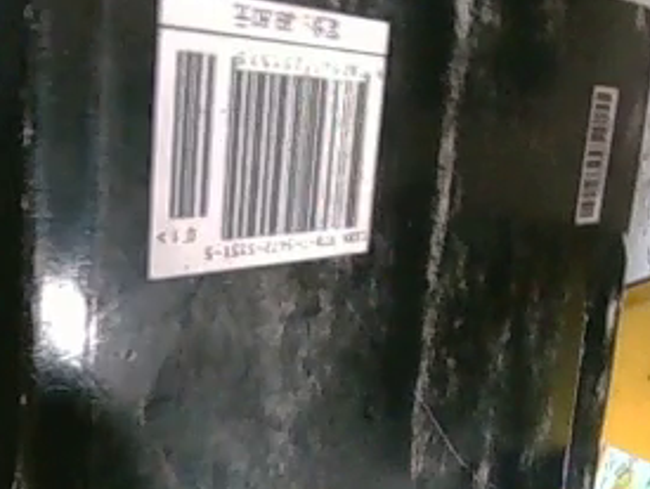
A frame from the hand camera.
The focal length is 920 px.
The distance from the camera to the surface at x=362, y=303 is 0.123 m.
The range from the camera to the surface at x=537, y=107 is 0.156 m.
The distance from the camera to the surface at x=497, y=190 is 0.149 m.
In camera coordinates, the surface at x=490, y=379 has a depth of 0.157 m.
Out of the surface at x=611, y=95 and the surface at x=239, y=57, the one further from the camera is the surface at x=611, y=95.
